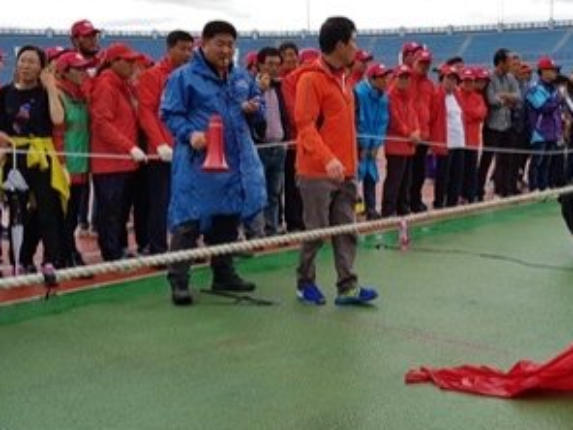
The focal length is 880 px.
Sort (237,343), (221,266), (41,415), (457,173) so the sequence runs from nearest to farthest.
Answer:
(41,415) < (237,343) < (221,266) < (457,173)

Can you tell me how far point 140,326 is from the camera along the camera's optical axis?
540 cm

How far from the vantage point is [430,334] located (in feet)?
16.6

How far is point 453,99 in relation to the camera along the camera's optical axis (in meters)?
10.3

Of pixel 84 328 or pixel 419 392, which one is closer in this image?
pixel 419 392

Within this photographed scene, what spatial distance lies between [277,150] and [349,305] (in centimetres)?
260

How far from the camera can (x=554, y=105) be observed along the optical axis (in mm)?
10946

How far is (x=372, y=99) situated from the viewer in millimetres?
8607

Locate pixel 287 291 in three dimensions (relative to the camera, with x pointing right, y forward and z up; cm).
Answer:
(1, 622, -54)

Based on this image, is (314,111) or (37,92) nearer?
(314,111)

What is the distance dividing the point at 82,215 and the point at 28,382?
497 centimetres

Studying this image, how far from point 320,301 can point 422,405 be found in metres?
1.98

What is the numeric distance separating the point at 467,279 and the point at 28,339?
123 inches

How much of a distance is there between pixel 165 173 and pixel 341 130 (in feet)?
6.81

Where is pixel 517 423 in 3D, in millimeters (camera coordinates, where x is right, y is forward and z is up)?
(979, 3647, -883)

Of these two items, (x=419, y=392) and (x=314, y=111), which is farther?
(x=314, y=111)

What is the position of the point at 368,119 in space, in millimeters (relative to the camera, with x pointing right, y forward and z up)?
(808, 8622, 939)

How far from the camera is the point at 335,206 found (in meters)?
5.84

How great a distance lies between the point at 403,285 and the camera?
6.33 m

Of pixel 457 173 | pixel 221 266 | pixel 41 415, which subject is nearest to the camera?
pixel 41 415

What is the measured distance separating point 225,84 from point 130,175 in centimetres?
173

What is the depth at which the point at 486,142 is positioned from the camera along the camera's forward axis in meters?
10.8

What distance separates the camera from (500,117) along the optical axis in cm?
1068
